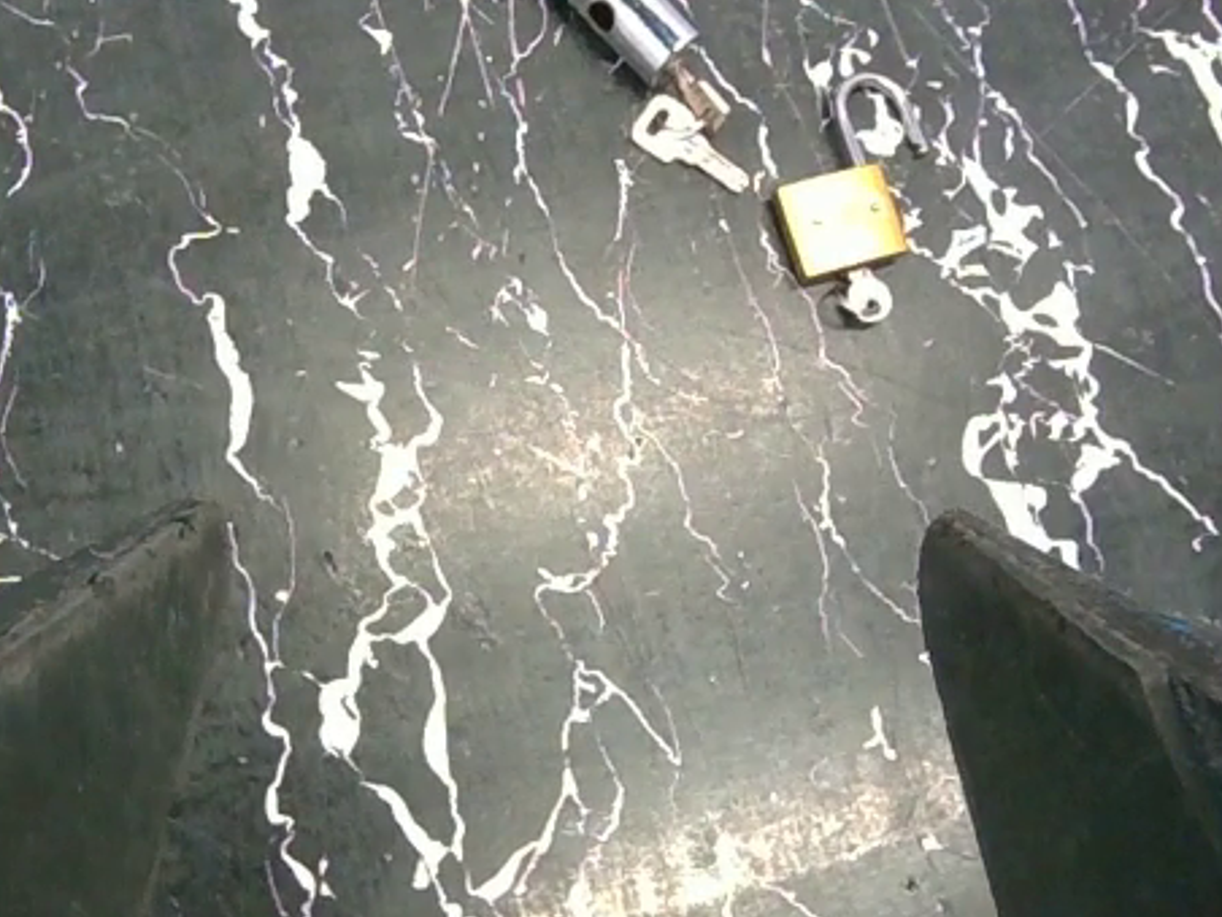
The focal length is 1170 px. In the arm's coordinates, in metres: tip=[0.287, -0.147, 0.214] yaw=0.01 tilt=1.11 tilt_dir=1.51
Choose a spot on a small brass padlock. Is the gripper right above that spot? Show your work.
Small brass padlock: pixel (839, 223)
Spot straight below the gripper: (475, 609)
Offset right in the picture ≈ 0.111 m
Offset up in the picture ≈ 0.122 m
Picture right, in the arm's axes = (cos(yaw), sin(yaw)) = (cos(0.01), sin(0.01)) = (1.000, 0.010)
Picture up, in the arm's axes = (-sin(yaw), cos(yaw)) = (-0.010, 1.000)
Move = offset right * picture right + offset up * picture up = 0.111 * (1.000, 0.010) + 0.122 * (-0.010, 1.000) = (0.110, 0.123) m
New position = tip + move = (0.287, -0.147) + (0.110, 0.123) = (0.397, -0.024) m
Distance to move = sqrt(0.110^2 + 0.123^2) = 0.165 m
Lined up (within 0.02 m)? 0.165 >= 0.02, so no
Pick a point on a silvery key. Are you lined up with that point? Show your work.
Silvery key: pixel (693, 142)
Spot straight below the gripper: (475, 609)
Offset right in the picture ≈ 0.066 m
Offset up in the picture ≈ 0.150 m
Picture right, in the arm's axes = (cos(yaw), sin(yaw)) = (cos(0.01), sin(0.01)) = (1.000, 0.010)
Picture up, in the arm's axes = (-sin(yaw), cos(yaw)) = (-0.010, 1.000)
Move = offset right * picture right + offset up * picture up = 0.066 * (1.000, 0.010) + 0.150 * (-0.010, 1.000) = (0.065, 0.151) m
New position = tip + move = (0.287, -0.147) + (0.065, 0.151) = (0.352, 0.004) m
Distance to move = sqrt(0.065^2 + 0.151^2) = 0.164 m
Lined up (within 0.02 m)? 0.164 >= 0.02, so no
